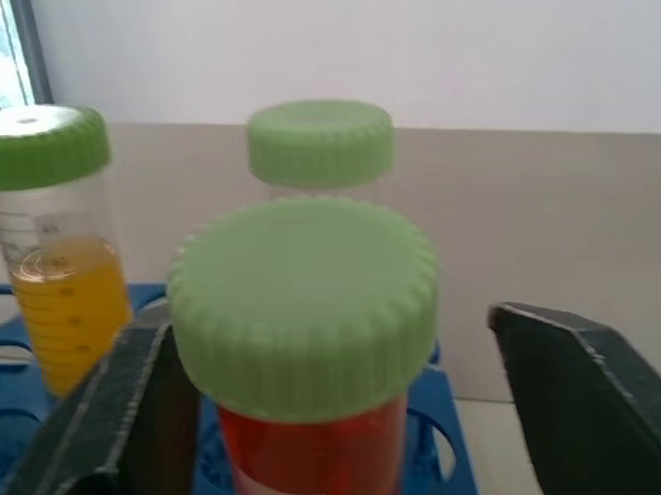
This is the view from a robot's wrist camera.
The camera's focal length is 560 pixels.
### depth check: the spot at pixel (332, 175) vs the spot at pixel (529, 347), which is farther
the spot at pixel (332, 175)

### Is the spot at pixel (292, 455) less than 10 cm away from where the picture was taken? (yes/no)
yes

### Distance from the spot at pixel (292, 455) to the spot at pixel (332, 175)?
7.5 cm

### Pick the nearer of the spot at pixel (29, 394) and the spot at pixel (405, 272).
the spot at pixel (405, 272)

